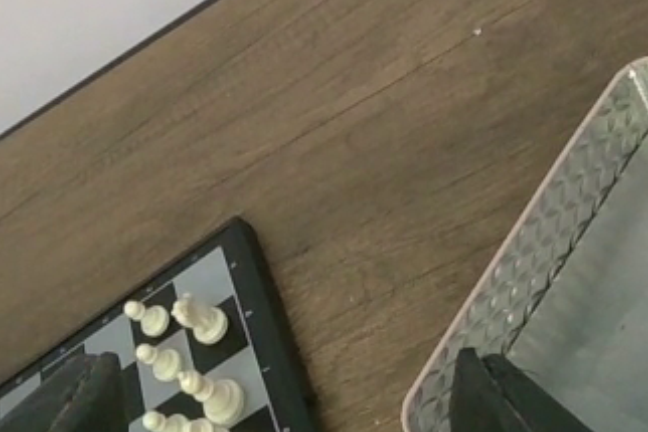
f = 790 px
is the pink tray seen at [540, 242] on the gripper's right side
Yes.
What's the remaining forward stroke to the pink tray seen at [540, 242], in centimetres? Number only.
18.4
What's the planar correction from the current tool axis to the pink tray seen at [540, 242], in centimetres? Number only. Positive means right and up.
[9.9, -10.0]
